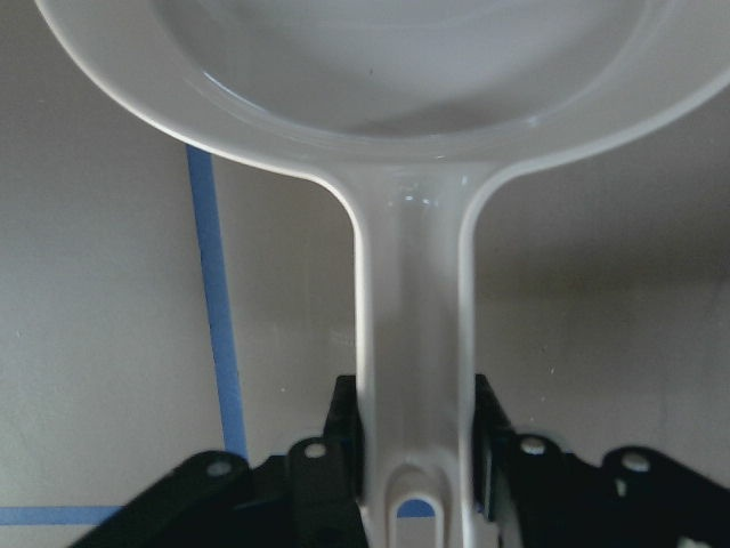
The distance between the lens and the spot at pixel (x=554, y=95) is 19.0 centimetres.
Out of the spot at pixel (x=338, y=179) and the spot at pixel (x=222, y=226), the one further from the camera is the spot at pixel (x=222, y=226).
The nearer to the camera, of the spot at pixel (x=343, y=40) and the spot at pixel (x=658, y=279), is the spot at pixel (x=343, y=40).
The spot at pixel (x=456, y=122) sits 19.4 centimetres from the camera.
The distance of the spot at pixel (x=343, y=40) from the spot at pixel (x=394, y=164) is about 7.1 centimetres.
